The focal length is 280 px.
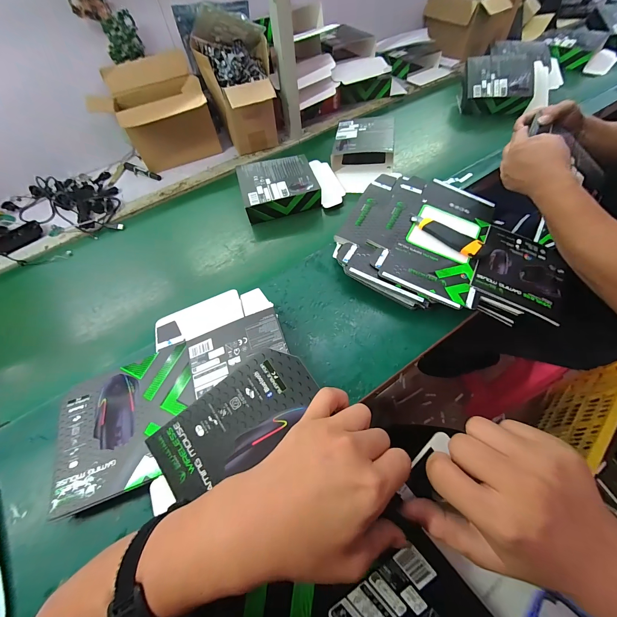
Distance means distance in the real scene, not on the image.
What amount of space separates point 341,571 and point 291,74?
952 millimetres

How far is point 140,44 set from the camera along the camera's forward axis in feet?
2.357

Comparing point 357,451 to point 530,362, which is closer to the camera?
point 357,451

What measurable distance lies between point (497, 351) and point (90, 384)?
101.9cm

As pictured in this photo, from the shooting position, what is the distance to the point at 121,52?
70.7 cm

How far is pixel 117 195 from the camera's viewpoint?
30.74 inches

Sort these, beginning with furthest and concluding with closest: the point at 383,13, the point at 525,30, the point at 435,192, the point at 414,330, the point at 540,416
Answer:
the point at 383,13 > the point at 525,30 > the point at 540,416 > the point at 435,192 > the point at 414,330

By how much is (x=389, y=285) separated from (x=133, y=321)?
528mm

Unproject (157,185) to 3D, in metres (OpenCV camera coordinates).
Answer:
(-0.438, -0.357, 0.799)

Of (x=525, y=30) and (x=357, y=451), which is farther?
(x=525, y=30)

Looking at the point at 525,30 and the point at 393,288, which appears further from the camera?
the point at 525,30

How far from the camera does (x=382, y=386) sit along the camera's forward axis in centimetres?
45.7

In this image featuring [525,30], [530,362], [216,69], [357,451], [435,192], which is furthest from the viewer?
[525,30]

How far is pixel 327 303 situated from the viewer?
542mm

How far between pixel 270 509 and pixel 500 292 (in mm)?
516

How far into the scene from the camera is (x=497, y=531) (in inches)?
6.83

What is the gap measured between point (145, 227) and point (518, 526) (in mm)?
858

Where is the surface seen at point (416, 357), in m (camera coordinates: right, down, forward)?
(0.186, 0.084, 0.475)

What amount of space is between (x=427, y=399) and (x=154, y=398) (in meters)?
1.093

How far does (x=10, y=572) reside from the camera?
36.0cm

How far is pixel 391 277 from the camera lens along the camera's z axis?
50.9cm

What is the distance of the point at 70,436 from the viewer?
0.420m

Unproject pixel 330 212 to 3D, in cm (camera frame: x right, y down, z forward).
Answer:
(5.6, -24.2, 69.6)
